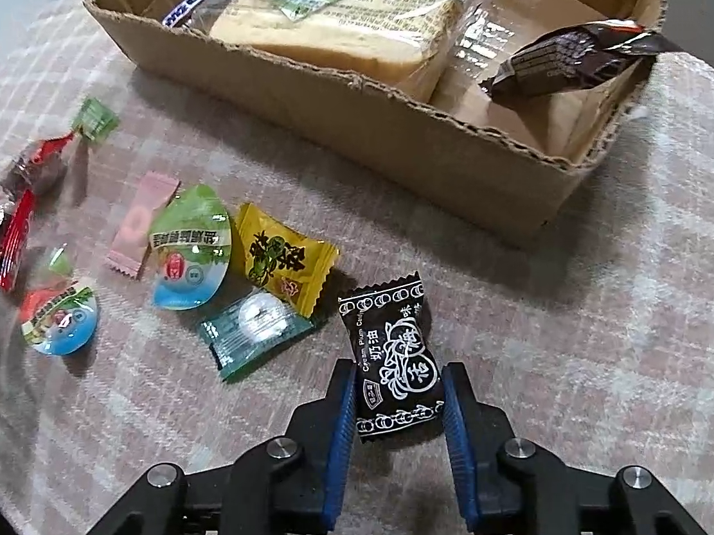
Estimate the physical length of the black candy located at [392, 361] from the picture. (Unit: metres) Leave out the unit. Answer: 0.047
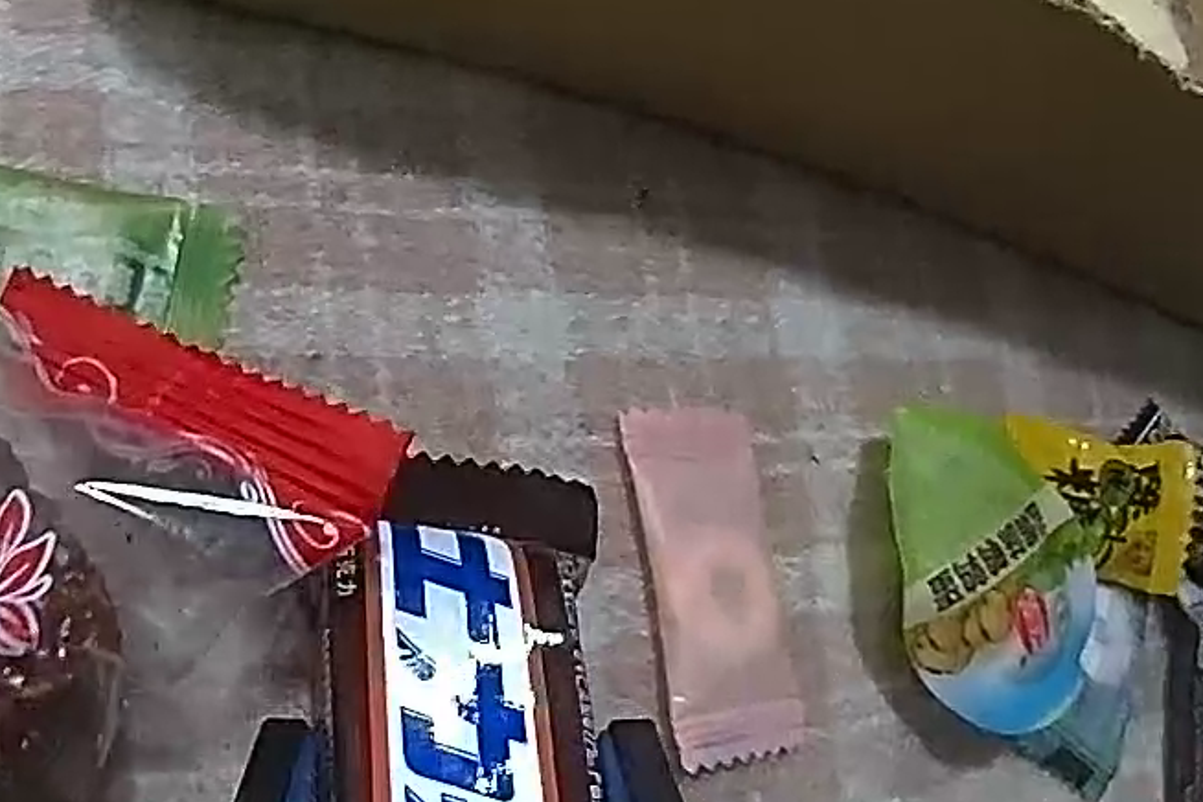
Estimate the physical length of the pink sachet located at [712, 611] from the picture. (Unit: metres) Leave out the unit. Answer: 0.050
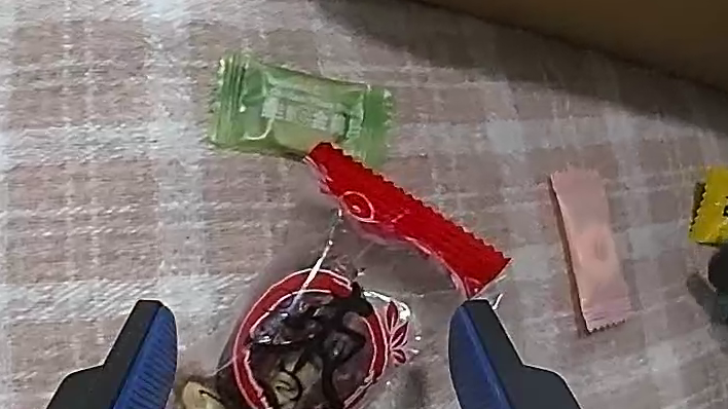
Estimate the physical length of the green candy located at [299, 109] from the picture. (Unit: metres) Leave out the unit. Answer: 0.050
